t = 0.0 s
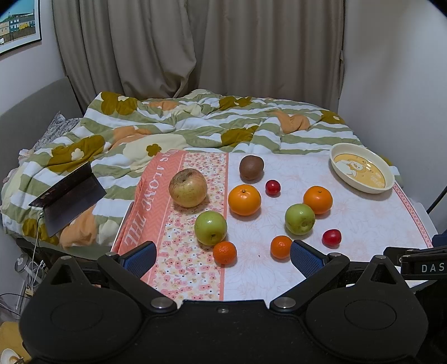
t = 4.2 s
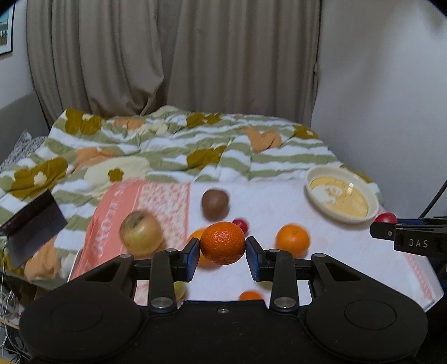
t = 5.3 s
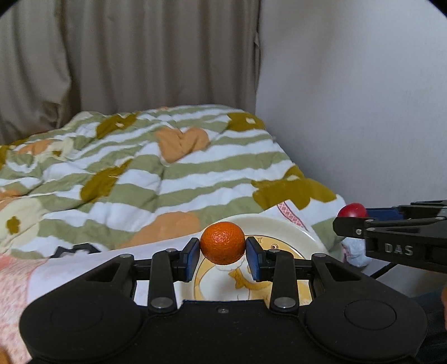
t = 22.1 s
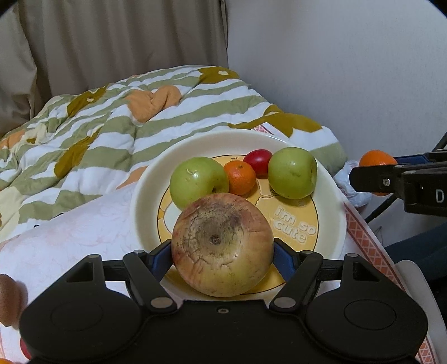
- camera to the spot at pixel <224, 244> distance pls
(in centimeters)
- 11.9 centimeters
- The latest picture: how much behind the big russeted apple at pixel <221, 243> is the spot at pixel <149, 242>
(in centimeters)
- 4.8 centimeters
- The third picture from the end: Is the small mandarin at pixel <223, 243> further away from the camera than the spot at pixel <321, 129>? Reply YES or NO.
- NO
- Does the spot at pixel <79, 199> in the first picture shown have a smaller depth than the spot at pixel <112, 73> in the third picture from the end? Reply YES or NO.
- YES
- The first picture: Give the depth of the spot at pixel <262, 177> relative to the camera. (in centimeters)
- 46.1 centimeters
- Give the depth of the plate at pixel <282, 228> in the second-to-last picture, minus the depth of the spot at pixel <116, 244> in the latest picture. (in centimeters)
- 10.2 centimeters
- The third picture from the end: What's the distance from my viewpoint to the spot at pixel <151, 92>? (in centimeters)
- 117.7 centimeters
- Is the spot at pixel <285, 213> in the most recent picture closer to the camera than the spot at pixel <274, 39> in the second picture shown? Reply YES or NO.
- YES
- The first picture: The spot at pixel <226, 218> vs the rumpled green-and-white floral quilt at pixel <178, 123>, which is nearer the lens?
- the spot at pixel <226, 218>
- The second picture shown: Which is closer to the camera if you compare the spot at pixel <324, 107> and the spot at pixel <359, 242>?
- the spot at pixel <359, 242>
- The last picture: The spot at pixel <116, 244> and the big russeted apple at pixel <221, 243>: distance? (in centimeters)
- 13.0 centimeters
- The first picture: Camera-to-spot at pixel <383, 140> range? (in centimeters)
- 91.0 centimeters
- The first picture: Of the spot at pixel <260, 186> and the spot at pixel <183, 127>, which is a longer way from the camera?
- the spot at pixel <183, 127>
